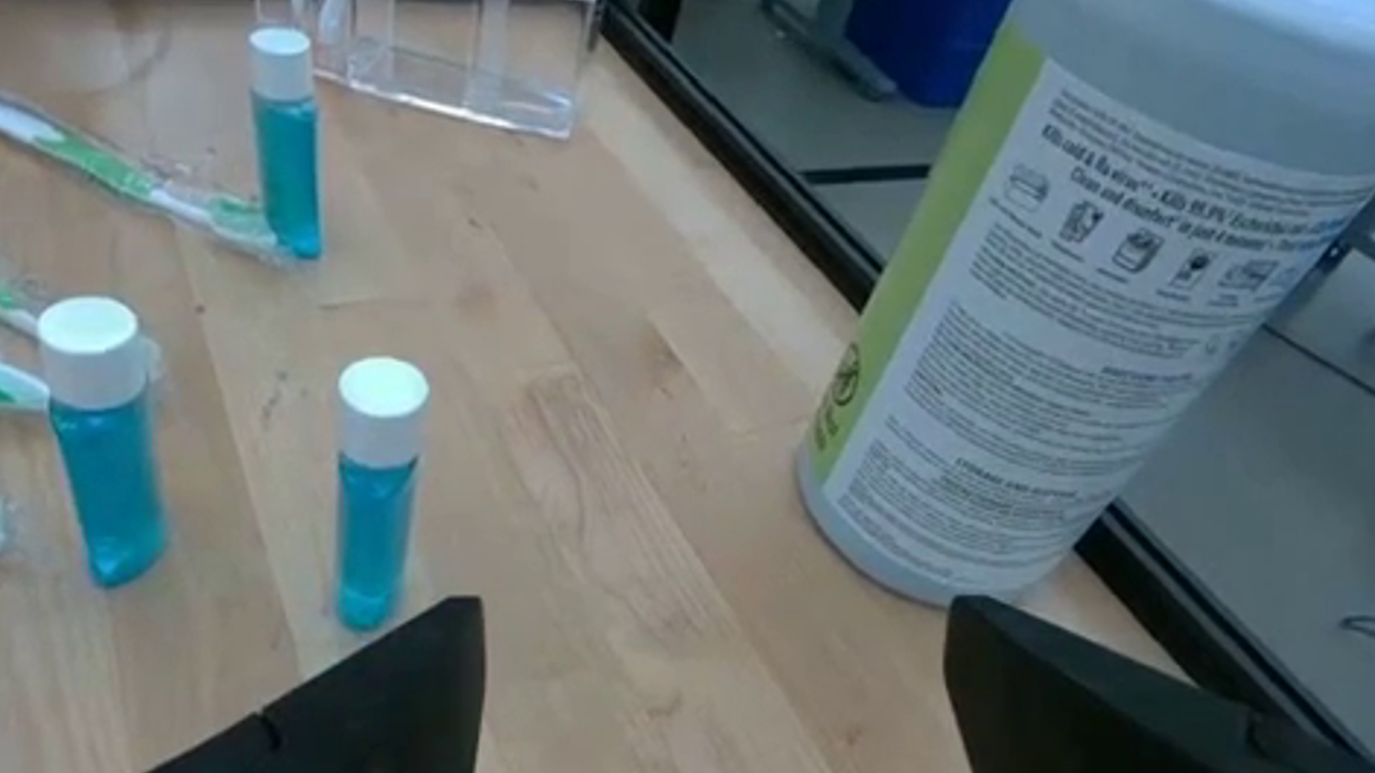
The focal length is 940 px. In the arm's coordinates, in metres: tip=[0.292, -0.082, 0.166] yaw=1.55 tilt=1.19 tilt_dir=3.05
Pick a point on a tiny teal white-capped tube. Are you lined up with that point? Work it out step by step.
Tiny teal white-capped tube: pixel (380, 383)
Going straight down, the gripper lands: below the image
Gap right in the image ≈ -0.062 m
Gap up in the image ≈ 0.122 m
Image right, in the arm's axes = (cos(yaw), sin(yaw)) = (cos(1.55), sin(1.55)) = (0.021, 1.000)
Image up, in the arm's axes = (-sin(yaw), cos(yaw)) = (-1.000, 0.021)
Move = gap right × image right + gap up × image up = -0.062 × (0.021, 1.000) + 0.122 × (-1.000, 0.021) = (-0.123, -0.059) m
Goal = tip + move = (0.292, -0.082) + (-0.123, -0.059) = (0.169, -0.141) m
Length of the move = √((-0.123)² + (-0.059)²) = 0.136 m
Lined up (within 0.02 m)? 0.136 ≥ 0.02, so no
